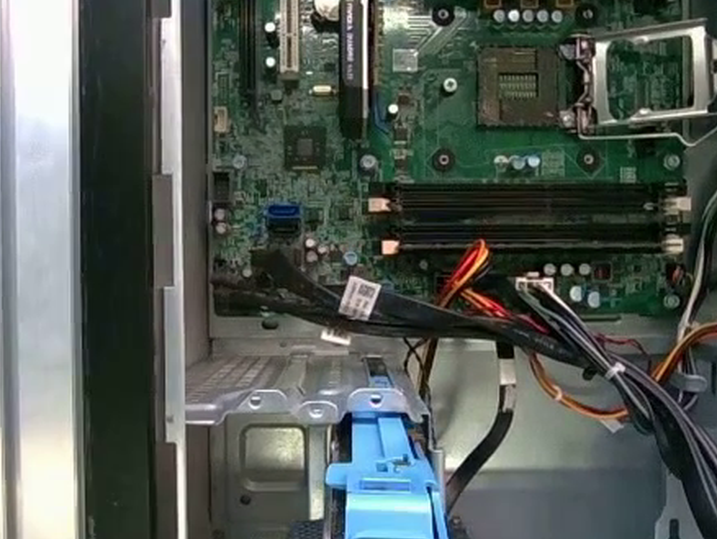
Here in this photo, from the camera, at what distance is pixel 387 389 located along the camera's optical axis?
0.217 metres

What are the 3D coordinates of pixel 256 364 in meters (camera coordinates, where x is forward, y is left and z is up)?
(0.307, 0.049, -0.045)

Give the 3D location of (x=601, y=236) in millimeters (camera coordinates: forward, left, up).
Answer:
(332, -123, 16)

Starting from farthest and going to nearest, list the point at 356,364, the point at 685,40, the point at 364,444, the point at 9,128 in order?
the point at 9,128 → the point at 685,40 → the point at 356,364 → the point at 364,444

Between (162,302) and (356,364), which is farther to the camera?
(356,364)

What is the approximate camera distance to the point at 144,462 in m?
0.176

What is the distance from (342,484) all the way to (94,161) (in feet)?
0.355

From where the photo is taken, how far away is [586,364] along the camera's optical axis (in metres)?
0.284

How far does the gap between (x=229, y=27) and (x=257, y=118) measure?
5.0cm

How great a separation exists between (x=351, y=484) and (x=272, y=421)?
0.215 meters

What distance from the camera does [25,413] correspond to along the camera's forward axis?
13.66 inches

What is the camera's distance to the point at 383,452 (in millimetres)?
161

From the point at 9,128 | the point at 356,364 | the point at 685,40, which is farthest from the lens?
the point at 9,128

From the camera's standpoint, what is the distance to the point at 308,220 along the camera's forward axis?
0.334 meters

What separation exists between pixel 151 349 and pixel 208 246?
0.159 meters

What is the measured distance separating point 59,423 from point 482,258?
24.3 cm

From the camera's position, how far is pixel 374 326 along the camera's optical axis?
26.9 cm

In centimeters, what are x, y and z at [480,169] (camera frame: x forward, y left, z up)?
(33.7, -6.2, 5.1)

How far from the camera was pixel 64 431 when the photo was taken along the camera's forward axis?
34.8cm

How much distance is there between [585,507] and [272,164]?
25.1 centimetres

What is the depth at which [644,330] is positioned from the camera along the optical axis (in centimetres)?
34.8

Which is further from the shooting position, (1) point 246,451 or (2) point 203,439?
(1) point 246,451

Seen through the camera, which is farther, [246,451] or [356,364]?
[246,451]
